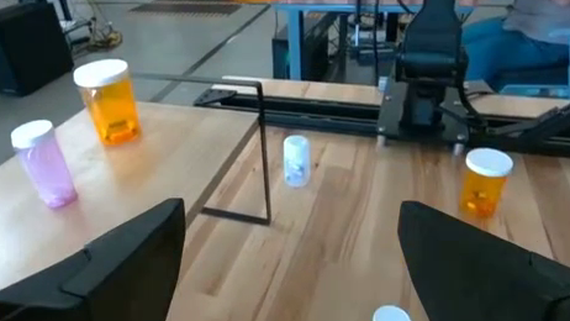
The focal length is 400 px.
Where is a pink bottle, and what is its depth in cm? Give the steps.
Location: (35, 145)
Endpoints: (28, 122), (58, 207)
Apparent span = √((58 − 28)² + (207 − 122)²) = 90 px
Actual span ≈ 6.5 cm
Depth = focal length × actual span ÷ apparent span = 400 × 6.5 ÷ 90 = 28.9 cm
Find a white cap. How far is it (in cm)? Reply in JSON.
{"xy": [487, 161], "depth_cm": 43.6}
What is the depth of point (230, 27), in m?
4.039
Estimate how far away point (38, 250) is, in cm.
25.9
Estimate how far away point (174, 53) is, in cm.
352.0
